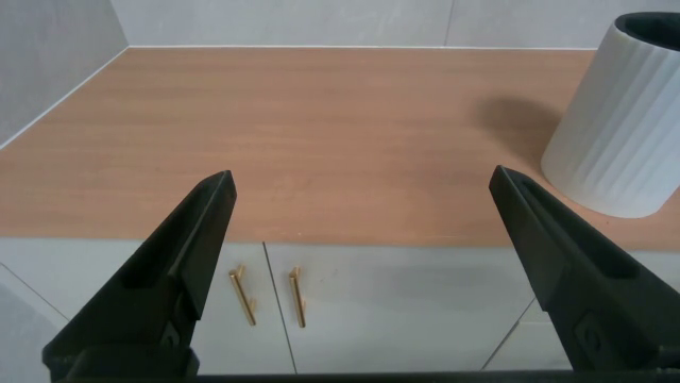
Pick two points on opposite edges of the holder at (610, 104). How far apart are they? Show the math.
Actual size ~ 20.8 cm
Edge pixels: (610, 26), (610, 215)
Size in pixels = 215 - 26 = 189 px
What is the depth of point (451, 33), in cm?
76.8
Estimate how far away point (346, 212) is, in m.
0.41
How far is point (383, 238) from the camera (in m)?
0.38
